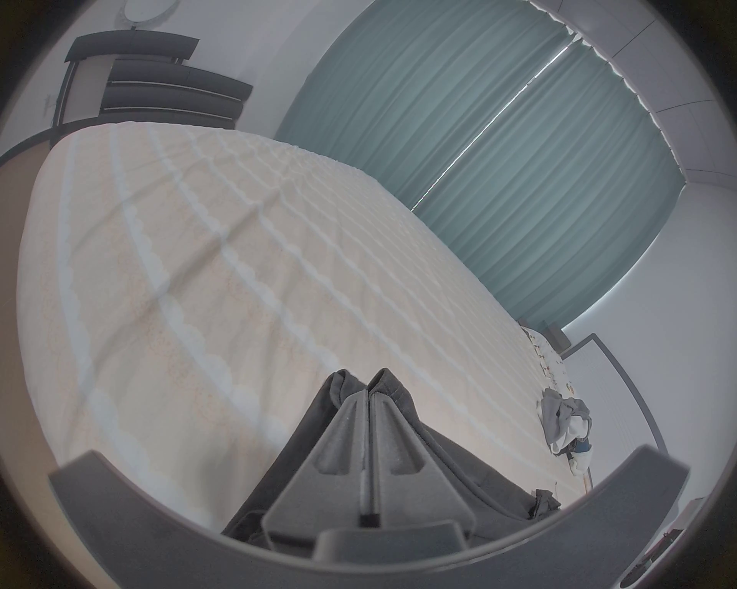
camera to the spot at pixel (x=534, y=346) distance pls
Its depth is about 1059 millimetres.
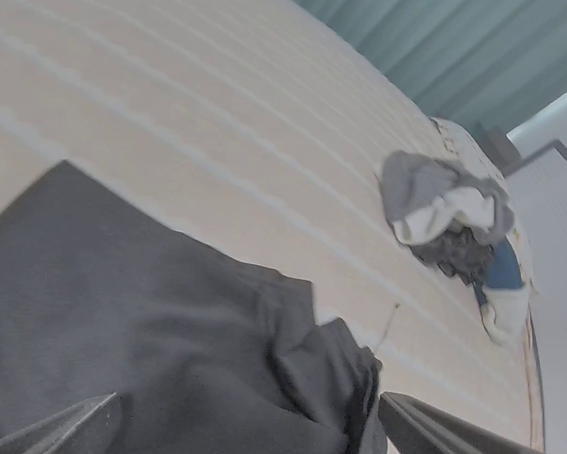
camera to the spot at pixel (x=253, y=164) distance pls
Its depth is about 273 millimetres.
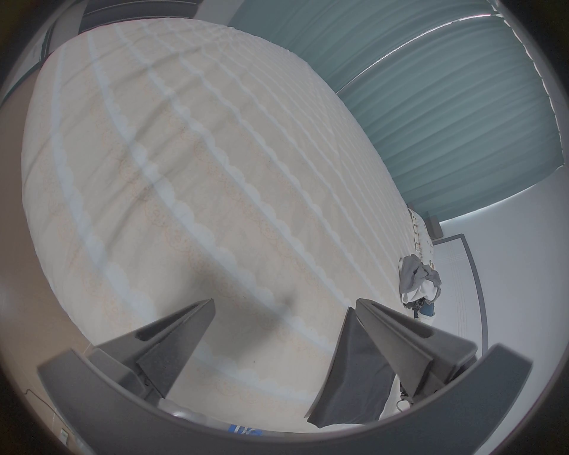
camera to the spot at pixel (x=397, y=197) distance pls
Its depth is about 893 millimetres.
